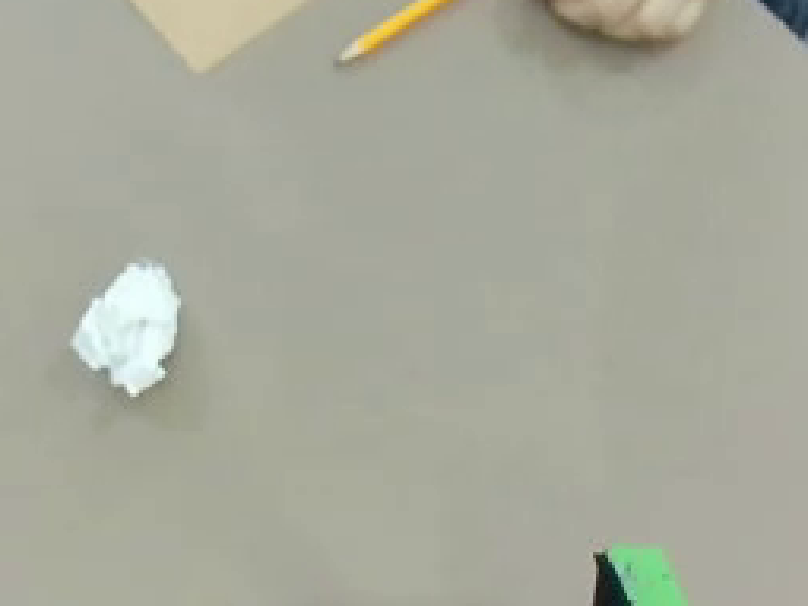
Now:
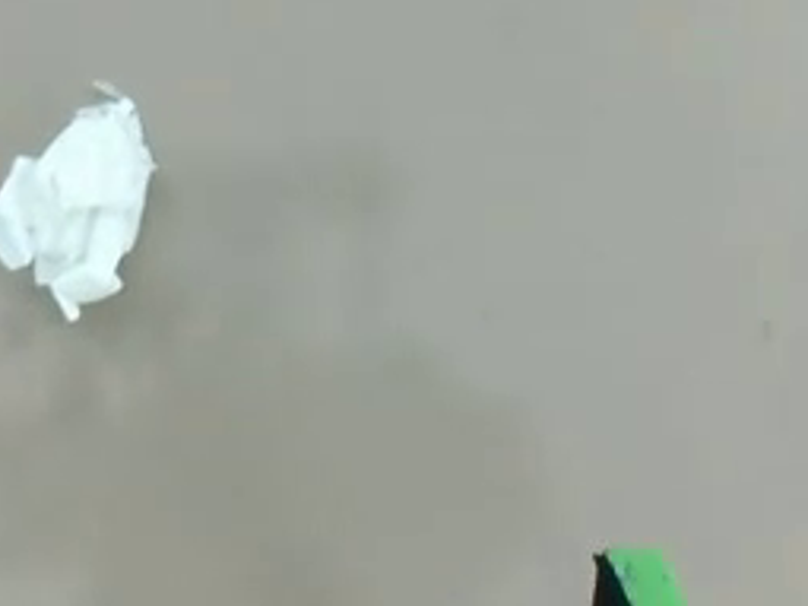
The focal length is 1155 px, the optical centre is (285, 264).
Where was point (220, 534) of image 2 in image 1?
[246, 540]
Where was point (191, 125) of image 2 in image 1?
[203, 281]
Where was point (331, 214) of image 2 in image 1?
[298, 324]
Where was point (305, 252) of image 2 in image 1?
[284, 350]
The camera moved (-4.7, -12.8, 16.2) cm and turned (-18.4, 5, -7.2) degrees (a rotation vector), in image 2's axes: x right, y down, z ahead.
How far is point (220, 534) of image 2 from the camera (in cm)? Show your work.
Match in image 1: (246, 540)
Lens distortion: small
Without the rotation = (246, 540) rotated by (18.4, -5, 7.2) degrees = (135, 152)
Parallax in y = 152 - 534 = -382 px
Pixels from centre = 152 - 264 = -112 px
Depth = (focal length × move down - pixels from centre × move ahead) / parallax = (1155 × (-12.8) - (-112) × 16.2) / (-382) = (-14784 - (-1814.4)) / (-382) = -12969.6 / (-382) = 34.0 cm
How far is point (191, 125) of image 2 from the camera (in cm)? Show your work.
Match in image 1: (203, 281)
Lens distortion: small
Without the rotation = (203, 281) rotated by (18.4, -5, 7.2) degrees = (116, -121)
Parallax in y = -121 - 125 = -246 px
Pixels from centre = -121 - 264 = -385 px
Depth = (focal length × move down - pixels from centre × move ahead) / parallax = (1155 × (-12.8) - (-385) × 16.2) / (-246) = (-14784 - (-6237)) / (-246) = -8547 / (-246) = 34.7 cm
